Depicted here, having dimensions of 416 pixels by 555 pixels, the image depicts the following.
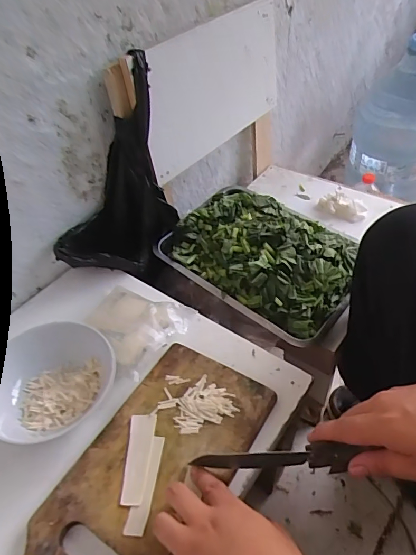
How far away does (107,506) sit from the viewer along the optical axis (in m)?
0.414

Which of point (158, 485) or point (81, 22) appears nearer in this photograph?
point (158, 485)

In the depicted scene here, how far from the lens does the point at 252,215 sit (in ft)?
2.396

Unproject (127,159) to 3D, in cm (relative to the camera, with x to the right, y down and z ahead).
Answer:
(-12.7, -18.5, 64.4)

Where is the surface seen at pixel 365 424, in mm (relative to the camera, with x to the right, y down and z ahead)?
(140, 130, 362)

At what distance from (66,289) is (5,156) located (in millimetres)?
210

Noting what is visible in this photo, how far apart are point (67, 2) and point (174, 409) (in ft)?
1.686

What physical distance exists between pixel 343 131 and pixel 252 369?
3.556 ft

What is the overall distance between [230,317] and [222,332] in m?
0.116

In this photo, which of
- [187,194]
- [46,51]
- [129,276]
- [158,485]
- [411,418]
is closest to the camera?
[411,418]

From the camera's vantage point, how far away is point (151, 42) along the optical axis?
2.040 ft

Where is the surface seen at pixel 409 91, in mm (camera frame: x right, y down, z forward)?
(486, -449, 985)

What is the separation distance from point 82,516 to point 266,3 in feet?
2.704

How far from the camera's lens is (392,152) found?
3.485 feet

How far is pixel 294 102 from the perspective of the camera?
1.029m

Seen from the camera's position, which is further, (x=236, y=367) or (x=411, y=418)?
(x=236, y=367)

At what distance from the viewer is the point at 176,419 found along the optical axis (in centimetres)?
47.0

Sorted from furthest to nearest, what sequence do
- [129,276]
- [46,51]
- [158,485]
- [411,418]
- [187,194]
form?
[187,194]
[129,276]
[46,51]
[158,485]
[411,418]

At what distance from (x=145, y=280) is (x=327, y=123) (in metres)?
0.888

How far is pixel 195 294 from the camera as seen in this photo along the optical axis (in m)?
0.697

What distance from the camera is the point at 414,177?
1.103 metres

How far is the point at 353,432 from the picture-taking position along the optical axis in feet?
1.212

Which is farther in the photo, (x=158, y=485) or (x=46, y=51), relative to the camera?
(x=46, y=51)
